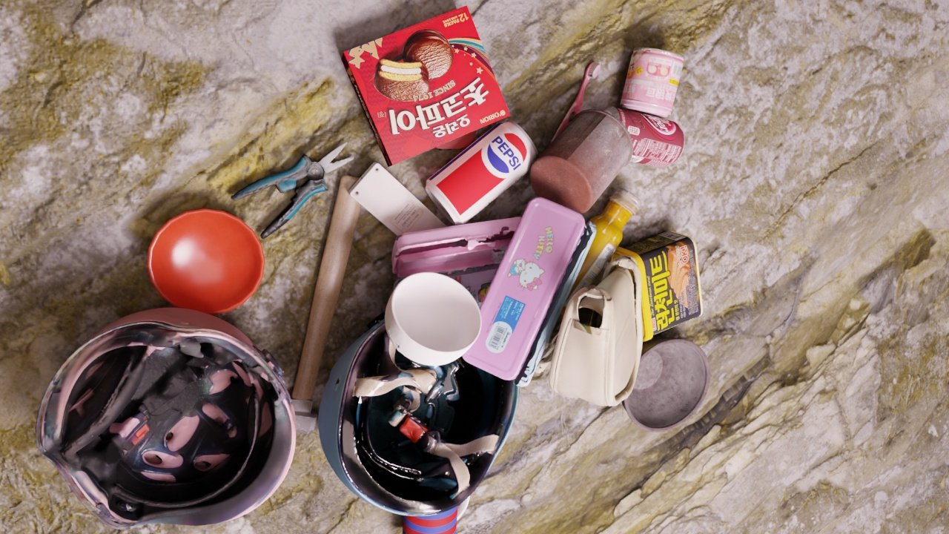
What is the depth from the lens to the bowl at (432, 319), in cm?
74.9
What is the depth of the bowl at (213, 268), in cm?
77.1
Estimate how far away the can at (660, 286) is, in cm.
96.5
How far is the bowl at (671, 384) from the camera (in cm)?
101.1
